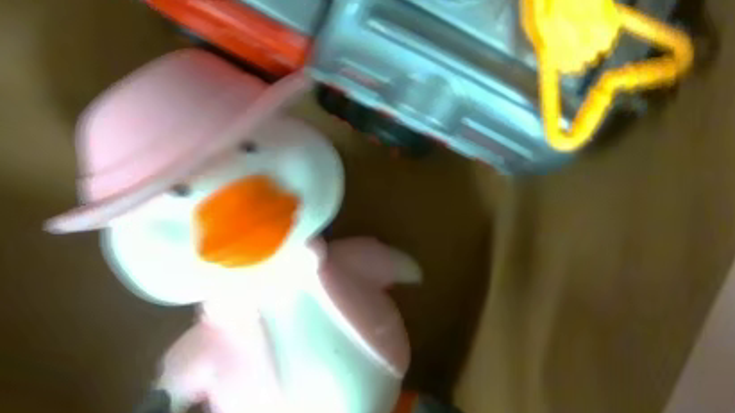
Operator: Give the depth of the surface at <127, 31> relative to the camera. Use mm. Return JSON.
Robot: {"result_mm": 157}
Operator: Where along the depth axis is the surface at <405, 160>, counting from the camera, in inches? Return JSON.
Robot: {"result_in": 6.8}
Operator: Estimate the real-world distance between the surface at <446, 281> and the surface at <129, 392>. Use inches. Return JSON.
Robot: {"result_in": 4.2}
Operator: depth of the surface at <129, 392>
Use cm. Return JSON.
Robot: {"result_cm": 18.0}
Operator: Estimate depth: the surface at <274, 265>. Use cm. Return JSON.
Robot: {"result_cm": 12.3}
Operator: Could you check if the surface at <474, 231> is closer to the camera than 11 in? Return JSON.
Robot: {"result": true}
